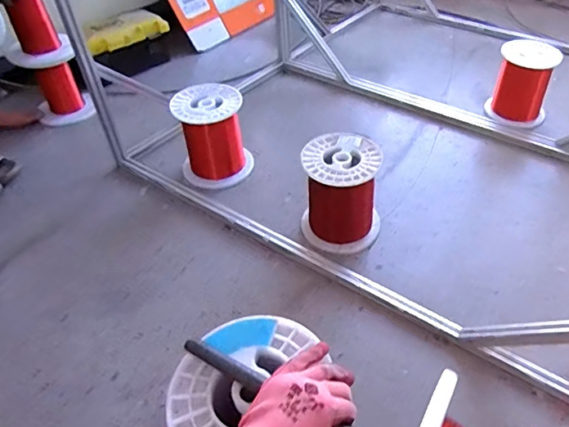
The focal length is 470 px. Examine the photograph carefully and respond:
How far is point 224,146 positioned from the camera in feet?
4.41

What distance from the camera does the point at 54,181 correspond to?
1492 millimetres

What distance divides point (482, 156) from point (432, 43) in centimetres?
79.2

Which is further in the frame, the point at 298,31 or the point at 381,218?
the point at 298,31

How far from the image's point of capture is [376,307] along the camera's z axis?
107.4cm

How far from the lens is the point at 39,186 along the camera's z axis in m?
1.48

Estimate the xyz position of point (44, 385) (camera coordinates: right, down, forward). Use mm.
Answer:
(-473, 341, 1022)

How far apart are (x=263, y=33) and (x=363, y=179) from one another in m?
1.37

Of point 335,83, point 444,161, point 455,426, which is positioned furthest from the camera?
point 335,83

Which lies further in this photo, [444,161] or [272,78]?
[272,78]

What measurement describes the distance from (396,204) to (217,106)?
56.6 cm

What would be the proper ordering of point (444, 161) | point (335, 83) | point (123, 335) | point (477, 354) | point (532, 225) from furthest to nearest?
point (335, 83)
point (444, 161)
point (532, 225)
point (123, 335)
point (477, 354)

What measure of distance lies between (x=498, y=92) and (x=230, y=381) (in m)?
1.43

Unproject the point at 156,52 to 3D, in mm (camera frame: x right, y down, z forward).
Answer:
(-497, -638, 1896)

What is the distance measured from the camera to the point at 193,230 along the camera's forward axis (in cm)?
130.3

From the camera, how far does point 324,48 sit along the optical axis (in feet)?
6.03

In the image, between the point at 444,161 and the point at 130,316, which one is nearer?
the point at 130,316

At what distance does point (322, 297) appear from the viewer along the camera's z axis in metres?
1.09

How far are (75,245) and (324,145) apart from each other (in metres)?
0.69

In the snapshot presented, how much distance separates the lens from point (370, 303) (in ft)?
3.59

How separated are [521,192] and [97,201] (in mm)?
1241

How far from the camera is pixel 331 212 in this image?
44.91 inches

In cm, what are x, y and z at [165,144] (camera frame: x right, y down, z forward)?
(-37.3, -22.4, 154.6)
